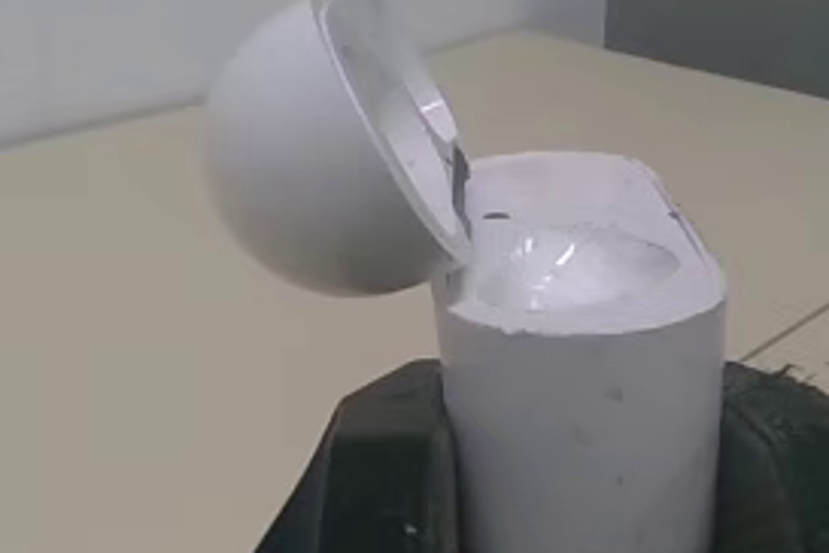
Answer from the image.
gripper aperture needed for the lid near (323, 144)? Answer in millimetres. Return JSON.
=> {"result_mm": 18}
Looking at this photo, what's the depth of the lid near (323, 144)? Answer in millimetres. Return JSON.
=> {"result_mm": 75}
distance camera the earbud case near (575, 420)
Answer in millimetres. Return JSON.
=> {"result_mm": 77}
